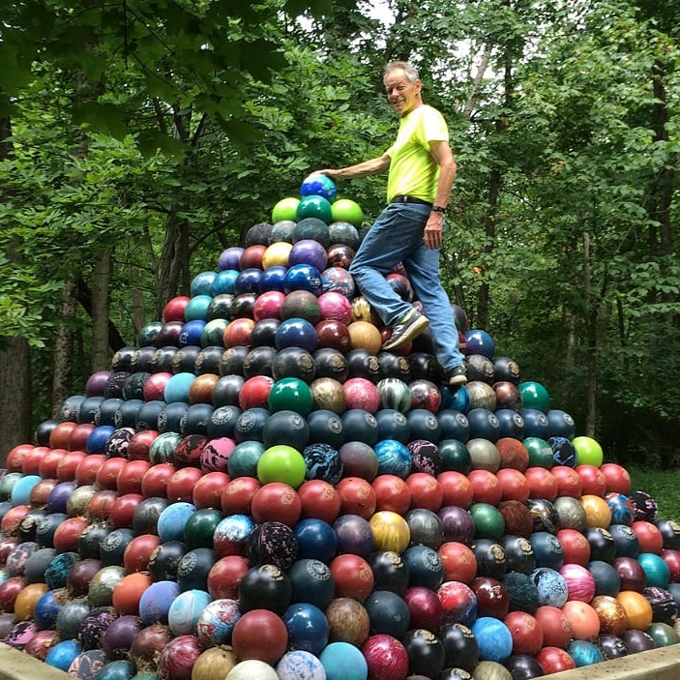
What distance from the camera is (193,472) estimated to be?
18.2 ft

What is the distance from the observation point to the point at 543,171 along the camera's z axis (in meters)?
13.8

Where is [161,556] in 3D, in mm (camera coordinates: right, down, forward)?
(-1064, 1288, 5153)

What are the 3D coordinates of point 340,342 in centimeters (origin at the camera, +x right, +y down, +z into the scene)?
(0, 2, 589)

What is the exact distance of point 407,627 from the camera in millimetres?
4894

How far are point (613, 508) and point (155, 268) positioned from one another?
11463 mm

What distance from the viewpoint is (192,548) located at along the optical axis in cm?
512

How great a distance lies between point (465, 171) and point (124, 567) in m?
8.62

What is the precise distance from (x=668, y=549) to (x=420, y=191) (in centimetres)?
329

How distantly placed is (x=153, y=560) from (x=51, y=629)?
96 centimetres

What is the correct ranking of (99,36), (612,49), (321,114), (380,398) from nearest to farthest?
1. (99,36)
2. (380,398)
3. (321,114)
4. (612,49)

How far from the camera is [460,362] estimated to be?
6.10 meters

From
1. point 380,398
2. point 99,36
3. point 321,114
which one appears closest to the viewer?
point 99,36

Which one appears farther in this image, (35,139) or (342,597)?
(35,139)

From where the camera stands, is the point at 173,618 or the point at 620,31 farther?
the point at 620,31

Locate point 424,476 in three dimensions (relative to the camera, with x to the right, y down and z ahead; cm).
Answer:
(53, 86, 550)

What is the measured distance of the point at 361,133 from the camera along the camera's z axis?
10.1 metres

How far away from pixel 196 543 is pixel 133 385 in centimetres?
202

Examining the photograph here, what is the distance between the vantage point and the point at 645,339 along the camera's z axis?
616 inches

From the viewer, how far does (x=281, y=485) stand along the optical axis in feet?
16.2

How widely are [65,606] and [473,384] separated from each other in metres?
3.16

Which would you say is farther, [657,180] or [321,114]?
[657,180]

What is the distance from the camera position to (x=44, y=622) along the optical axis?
18.2ft
